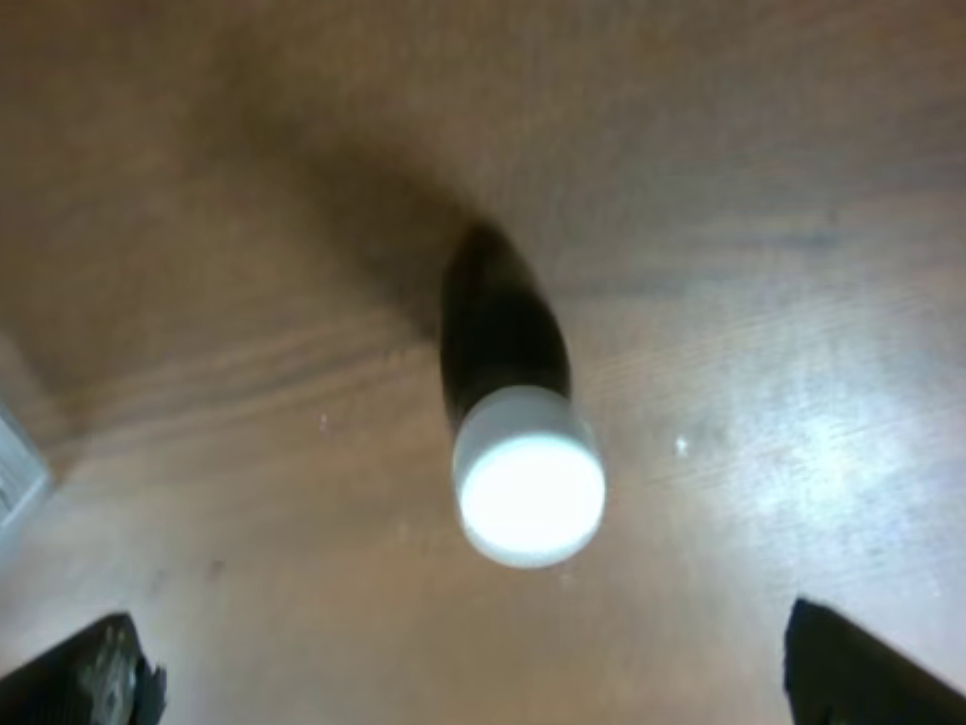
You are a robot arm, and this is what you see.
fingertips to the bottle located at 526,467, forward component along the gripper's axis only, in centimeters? approximately 4.4cm
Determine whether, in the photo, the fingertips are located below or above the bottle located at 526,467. below
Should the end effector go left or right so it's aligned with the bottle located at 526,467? right
